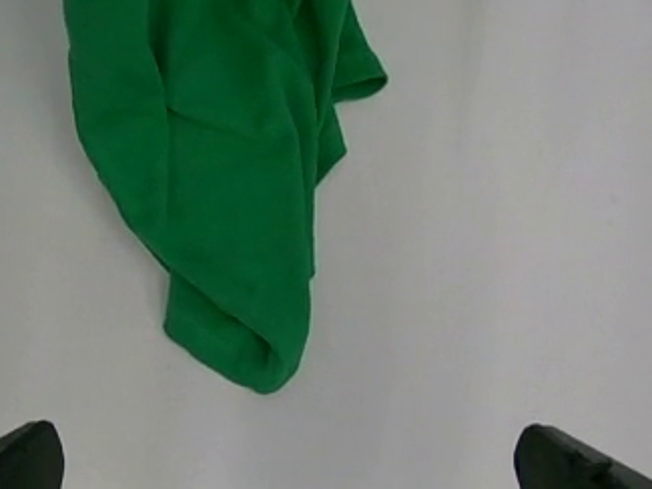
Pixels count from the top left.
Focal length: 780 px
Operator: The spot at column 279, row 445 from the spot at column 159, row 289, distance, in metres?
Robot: Estimated: 0.102 metres.
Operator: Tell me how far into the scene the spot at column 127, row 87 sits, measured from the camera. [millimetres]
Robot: About 353 millimetres from the camera.
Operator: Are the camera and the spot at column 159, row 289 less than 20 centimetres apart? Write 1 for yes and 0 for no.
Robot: 0
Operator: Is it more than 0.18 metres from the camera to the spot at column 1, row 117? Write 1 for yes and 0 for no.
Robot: 1
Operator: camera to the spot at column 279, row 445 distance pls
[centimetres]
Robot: 39.2 centimetres or so.
